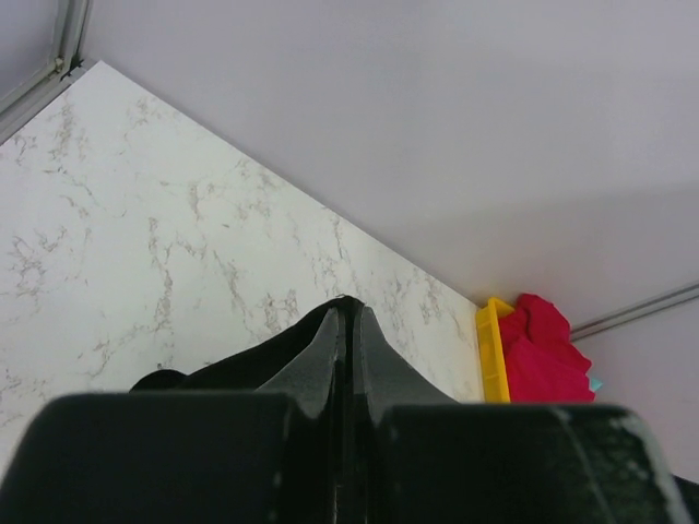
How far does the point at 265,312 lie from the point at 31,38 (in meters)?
0.50

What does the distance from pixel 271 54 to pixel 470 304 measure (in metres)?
0.69

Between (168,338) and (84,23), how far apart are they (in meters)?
0.50

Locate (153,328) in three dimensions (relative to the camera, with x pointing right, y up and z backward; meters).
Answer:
(-0.258, -0.082, -0.544)

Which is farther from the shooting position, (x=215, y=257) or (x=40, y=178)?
(x=215, y=257)

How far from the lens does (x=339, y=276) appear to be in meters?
0.79

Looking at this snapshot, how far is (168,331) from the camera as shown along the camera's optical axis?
0.55 metres

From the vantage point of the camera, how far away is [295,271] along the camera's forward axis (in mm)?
735

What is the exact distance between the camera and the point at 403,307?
2.846ft

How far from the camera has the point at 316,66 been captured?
25.67 inches

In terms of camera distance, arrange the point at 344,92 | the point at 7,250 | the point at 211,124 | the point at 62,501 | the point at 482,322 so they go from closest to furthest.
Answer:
the point at 62,501, the point at 7,250, the point at 344,92, the point at 211,124, the point at 482,322

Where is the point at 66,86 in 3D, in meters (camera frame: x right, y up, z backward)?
(-0.429, 0.262, -0.626)

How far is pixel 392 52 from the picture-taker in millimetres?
622

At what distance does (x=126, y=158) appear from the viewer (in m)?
0.63

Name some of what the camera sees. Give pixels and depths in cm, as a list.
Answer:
- tray (487,349): 93.6 cm

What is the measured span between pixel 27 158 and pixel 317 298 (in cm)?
44.8

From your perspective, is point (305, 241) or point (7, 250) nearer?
point (7, 250)

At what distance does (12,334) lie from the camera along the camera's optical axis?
0.45 m
